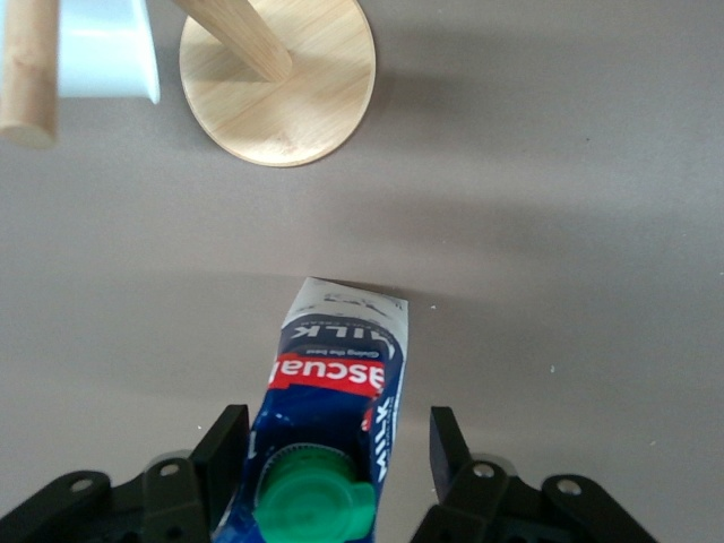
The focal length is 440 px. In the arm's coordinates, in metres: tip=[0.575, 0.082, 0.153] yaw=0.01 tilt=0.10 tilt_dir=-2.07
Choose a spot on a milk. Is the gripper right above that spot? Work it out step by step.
Milk: pixel (334, 385)
Where the gripper would land: (338, 442)
Gap right in the image ≈ 0.001 m
Gap up in the image ≈ 0.028 m
Image right, in the arm's axes = (cos(yaw), sin(yaw)) = (cos(0.01), sin(0.01)) = (1.000, 0.010)
Image up, in the arm's axes = (-sin(yaw), cos(yaw)) = (-0.010, 1.000)
Move = gap right × image right + gap up × image up = 0.001 × (1.000, 0.010) + 0.028 × (-0.010, 1.000) = (0.001, 0.028) m
Goal = tip + move = (0.575, 0.082) + (0.001, 0.028) = (0.576, 0.110) m
Length of the move = √(0.001² + 0.028²) = 0.028 m
Lined up (within 0.02 m)? 0.028 ≥ 0.02, so no
